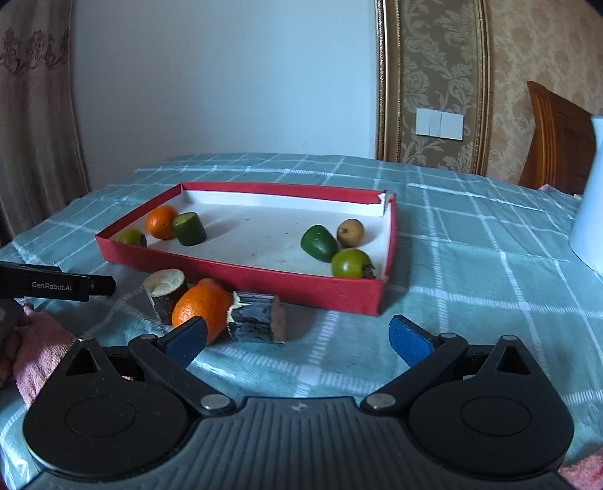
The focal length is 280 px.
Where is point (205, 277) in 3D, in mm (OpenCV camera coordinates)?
(-79, 22, 231)

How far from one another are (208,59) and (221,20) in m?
0.156

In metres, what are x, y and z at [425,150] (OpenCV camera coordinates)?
(0.411, -0.330, 0.812)

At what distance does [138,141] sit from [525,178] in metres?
1.536

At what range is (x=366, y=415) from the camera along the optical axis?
0.052 m

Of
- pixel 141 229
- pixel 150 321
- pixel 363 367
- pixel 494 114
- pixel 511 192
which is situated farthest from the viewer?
pixel 494 114

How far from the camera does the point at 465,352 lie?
0.077m

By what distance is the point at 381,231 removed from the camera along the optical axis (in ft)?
1.039

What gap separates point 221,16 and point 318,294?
1.008 metres

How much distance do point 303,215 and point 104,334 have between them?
269mm

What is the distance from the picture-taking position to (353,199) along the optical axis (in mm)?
356

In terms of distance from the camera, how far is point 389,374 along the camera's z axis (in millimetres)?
162

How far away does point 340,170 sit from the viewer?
56.3 centimetres

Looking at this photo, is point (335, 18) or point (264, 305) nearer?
point (264, 305)

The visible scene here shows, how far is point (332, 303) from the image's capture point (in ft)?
0.686

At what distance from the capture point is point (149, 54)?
75.5cm

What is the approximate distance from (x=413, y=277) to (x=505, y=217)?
26.9 centimetres

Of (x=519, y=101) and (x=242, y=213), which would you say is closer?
(x=242, y=213)

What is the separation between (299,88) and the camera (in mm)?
824

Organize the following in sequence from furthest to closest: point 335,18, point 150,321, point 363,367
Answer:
1. point 335,18
2. point 150,321
3. point 363,367

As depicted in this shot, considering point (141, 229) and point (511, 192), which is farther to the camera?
point (511, 192)

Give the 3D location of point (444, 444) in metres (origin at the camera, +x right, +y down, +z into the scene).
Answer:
(0.028, 0.037, 0.039)

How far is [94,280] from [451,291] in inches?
12.50
